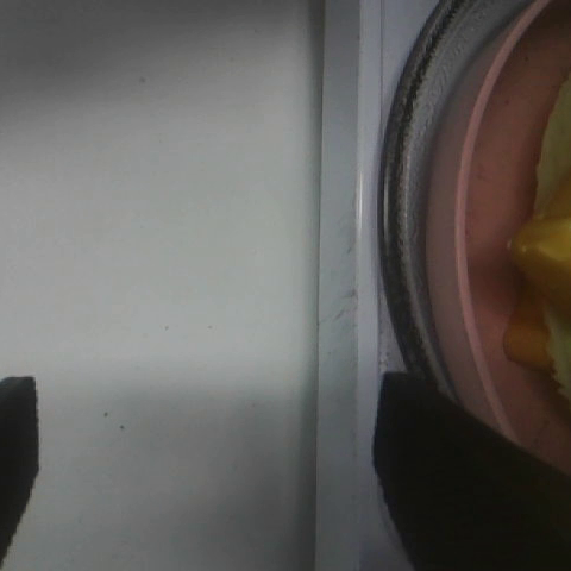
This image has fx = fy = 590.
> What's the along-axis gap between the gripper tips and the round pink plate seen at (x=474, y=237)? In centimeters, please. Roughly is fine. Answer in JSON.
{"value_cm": 9}
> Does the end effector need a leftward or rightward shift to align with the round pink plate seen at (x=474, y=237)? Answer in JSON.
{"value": "right"}
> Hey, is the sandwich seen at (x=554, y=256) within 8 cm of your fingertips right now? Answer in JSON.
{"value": false}
